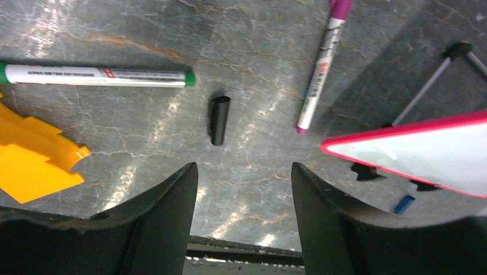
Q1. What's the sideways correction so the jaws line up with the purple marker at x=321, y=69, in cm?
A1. My estimate is 6.1 cm to the right.

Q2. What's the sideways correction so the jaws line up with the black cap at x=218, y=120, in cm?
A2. My estimate is 2.0 cm to the left.

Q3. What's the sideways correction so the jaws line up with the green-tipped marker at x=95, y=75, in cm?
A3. My estimate is 8.7 cm to the left.

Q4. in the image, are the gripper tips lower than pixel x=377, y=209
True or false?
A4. False.

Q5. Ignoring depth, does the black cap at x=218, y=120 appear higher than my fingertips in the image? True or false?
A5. True.

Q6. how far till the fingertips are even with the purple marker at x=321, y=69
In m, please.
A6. 0.085 m ahead.

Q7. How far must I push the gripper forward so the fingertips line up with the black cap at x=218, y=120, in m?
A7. 0.051 m.

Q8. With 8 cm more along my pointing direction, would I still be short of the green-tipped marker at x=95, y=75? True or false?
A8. false

